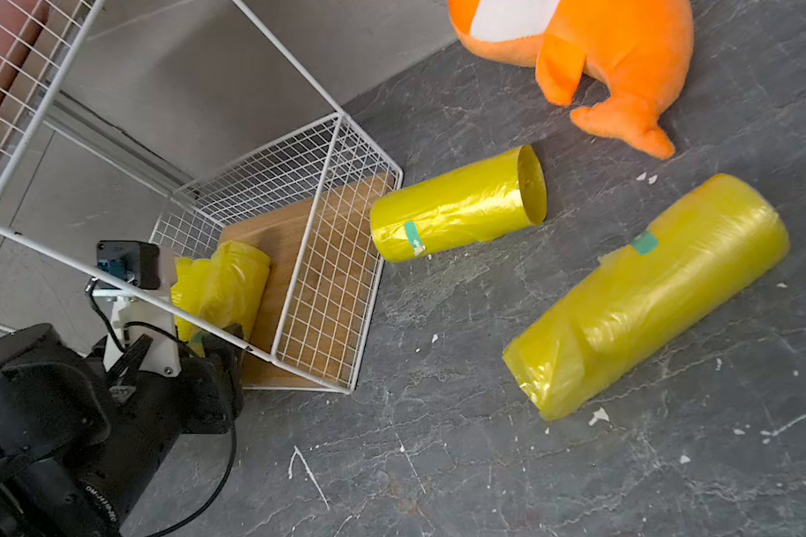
For the yellow roll at (711, 245), is its width over 80 millimetres?
no
what depth is the yellow roll at (711, 245) at
(in millimetres) A rough figure will do. Write numbers in words.
two hundred twenty-two millimetres
